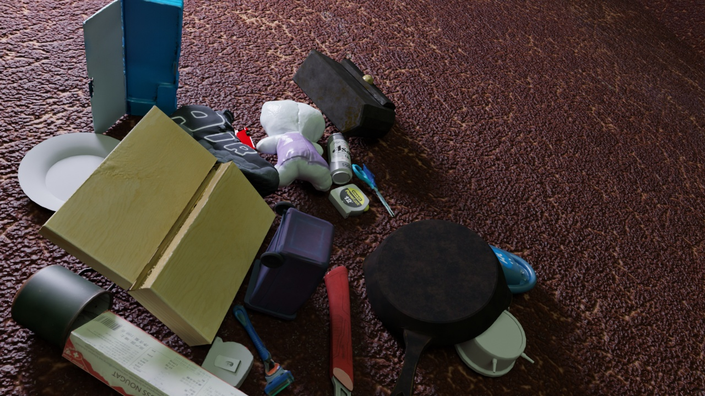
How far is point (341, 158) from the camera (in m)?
0.963
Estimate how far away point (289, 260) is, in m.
0.671
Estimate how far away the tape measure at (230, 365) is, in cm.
67.1
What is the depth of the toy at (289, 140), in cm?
94.8
